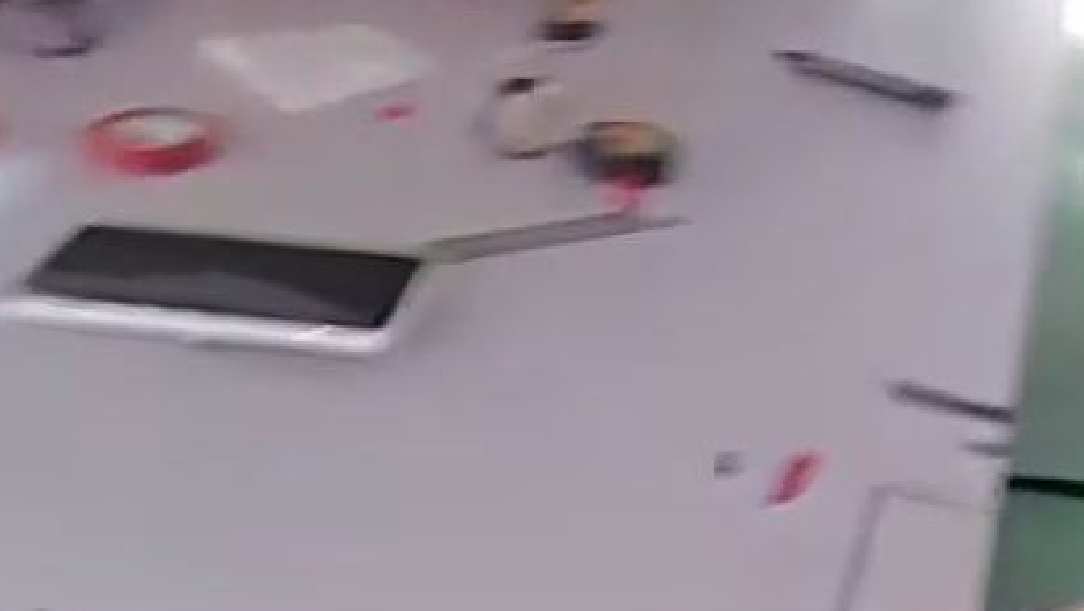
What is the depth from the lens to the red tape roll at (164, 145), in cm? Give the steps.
Edge pixels: (83, 140), (227, 140)
Physical size parallel to the image plane ≈ 7.2 cm
Apparent size = 227 - 83 = 144 px
Focal length ≈ 1540 px
Depth = focal length × physical size / apparent size = 1540 × 7.2 / 144 = 77.0 cm
